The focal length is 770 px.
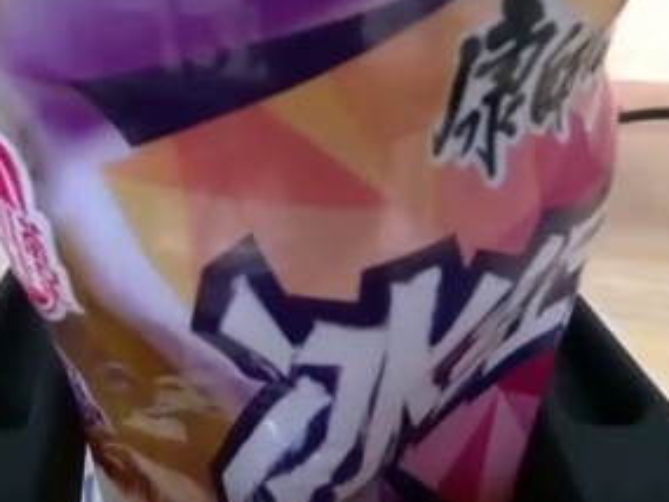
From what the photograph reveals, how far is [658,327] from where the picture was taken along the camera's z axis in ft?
0.852

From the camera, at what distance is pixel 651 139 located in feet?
1.183

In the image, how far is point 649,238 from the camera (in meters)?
0.299

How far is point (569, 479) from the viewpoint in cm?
7.7

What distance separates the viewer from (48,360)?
0.085 metres
